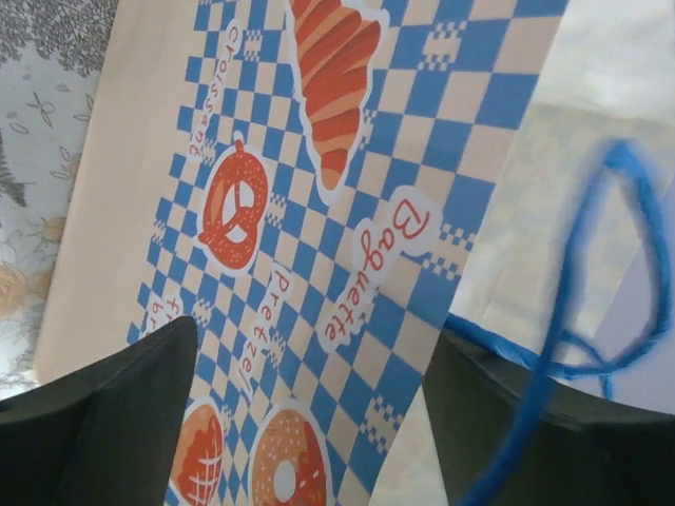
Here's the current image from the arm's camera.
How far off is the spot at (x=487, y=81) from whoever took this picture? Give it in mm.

~98mm

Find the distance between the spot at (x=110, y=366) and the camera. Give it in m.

~0.094m

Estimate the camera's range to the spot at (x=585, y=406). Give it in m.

~0.072m

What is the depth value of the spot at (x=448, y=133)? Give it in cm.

~10.6cm

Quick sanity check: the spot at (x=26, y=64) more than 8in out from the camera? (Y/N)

Y

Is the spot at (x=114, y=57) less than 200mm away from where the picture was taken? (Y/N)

N

